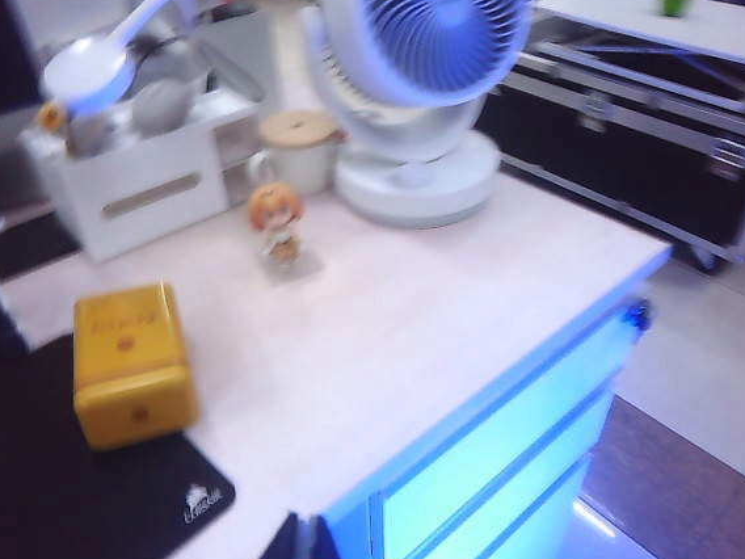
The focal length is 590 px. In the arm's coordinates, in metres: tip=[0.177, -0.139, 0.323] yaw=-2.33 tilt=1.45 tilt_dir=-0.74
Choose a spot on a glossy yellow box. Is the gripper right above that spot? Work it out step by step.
Glossy yellow box: at (135, 395)
Going straight down, the gripper lands: below the picture
Offset right in the picture ≈ -0.186 m
Offset up in the picture ≈ 0.257 m
Picture right, in the arm's axes = (cos(yaw), sin(yaw)) = (cos(-2.33), sin(-2.33)) = (-0.688, -0.725)
Picture up, in the arm's axes = (-sin(yaw), cos(yaw)) = (0.725, -0.688)
Move = offset right * picture right + offset up * picture up = -0.186 * (-0.688, -0.725) + 0.257 * (0.725, -0.688) = (0.314, -0.042) m
New position = tip + move = (0.177, -0.139) + (0.314, -0.042) = (0.491, -0.181) m
Distance to move = sqrt(0.314^2 + (-0.042)^2) = 0.317 m
Lined up (within 0.02 m)? 0.317 >= 0.02, so no
